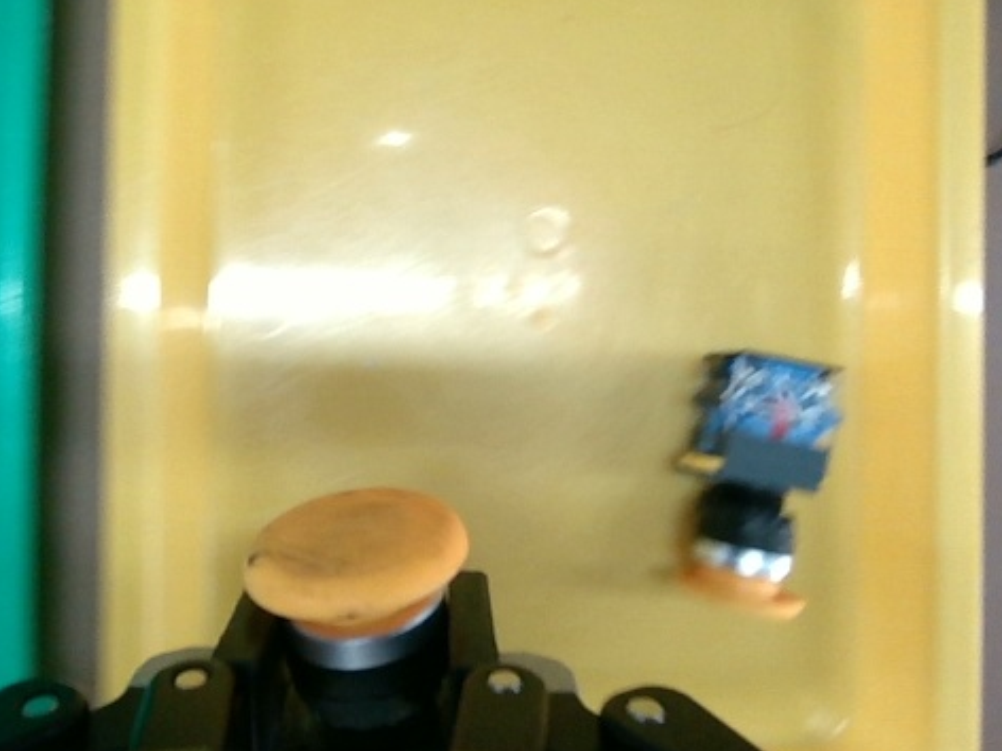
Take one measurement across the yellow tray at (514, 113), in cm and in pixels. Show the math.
True size: about 26.5 cm
Edges: (109, 314), (979, 319)
Size in pixels = sqrt((979 - 109)^2 + (319 - 314)^2) = 870 px
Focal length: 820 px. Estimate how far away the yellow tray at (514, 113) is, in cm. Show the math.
Depth = focal length * true size / size in pixels = 820 * 26.5 / 870 = 25.0 cm
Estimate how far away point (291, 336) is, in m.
0.267
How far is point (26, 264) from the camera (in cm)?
24.2
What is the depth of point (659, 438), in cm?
27.5
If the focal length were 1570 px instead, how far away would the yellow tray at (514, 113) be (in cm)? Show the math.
Depth = focal length * true size / size in pixels = 1570 * 26.5 / 870 = 47.8 cm
